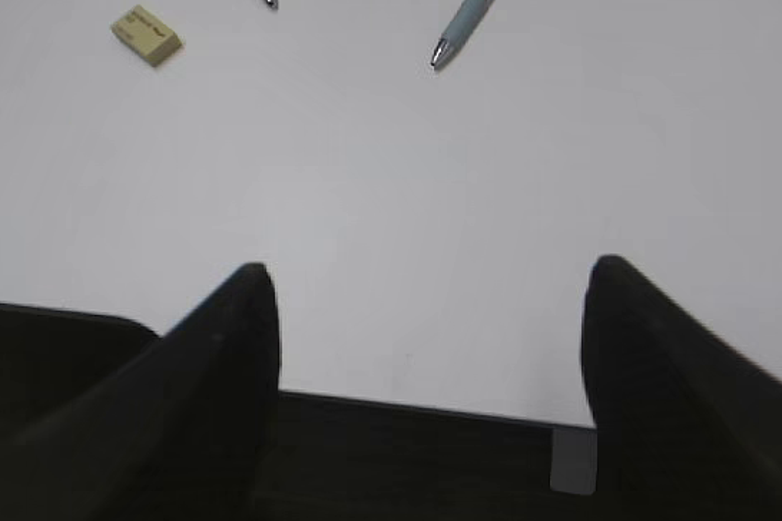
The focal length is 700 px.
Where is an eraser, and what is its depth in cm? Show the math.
Pixel: (141, 29)
Edge pixels: (123, 16), (169, 54)
Size in the image = √((169 - 123)² + (54 - 16)²) = 60 px
Real size ≈ 3.4 cm
Depth = focal length · real size / size in the image = 700 · 3.4 / 60 = 39.7 cm
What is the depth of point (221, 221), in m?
0.349
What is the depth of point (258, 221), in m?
0.348
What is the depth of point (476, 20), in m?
0.397
